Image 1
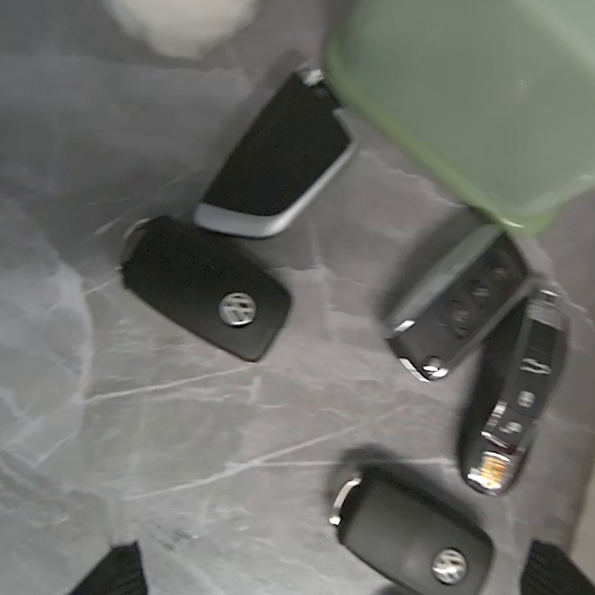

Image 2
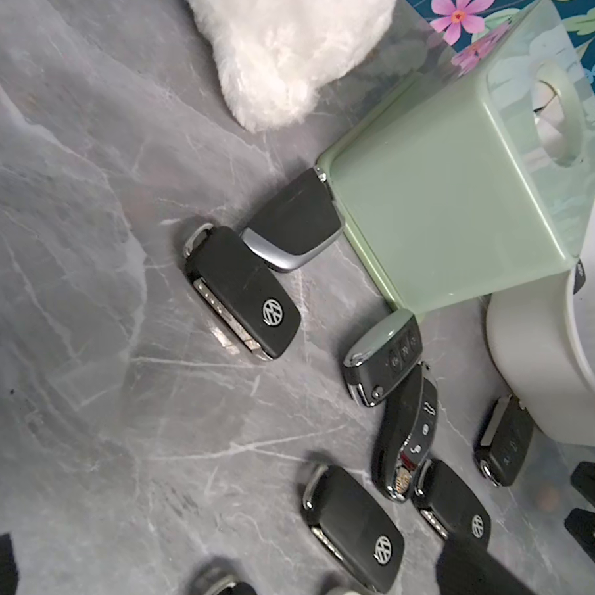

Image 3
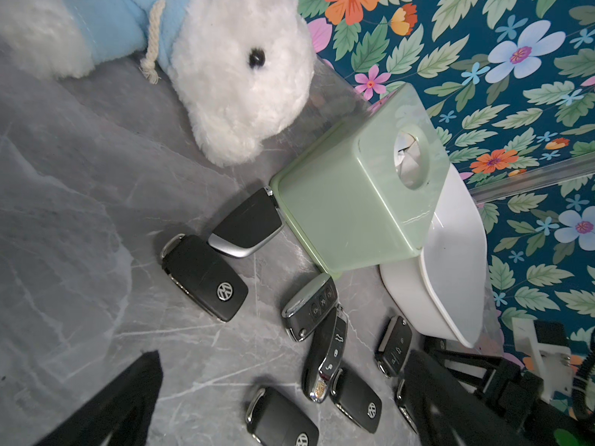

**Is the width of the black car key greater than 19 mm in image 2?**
Yes

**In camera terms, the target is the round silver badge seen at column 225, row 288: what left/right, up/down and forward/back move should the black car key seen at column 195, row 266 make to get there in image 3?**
Right: 19 mm, down: 16 mm, forward: 8 mm

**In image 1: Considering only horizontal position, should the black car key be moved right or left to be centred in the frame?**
Right

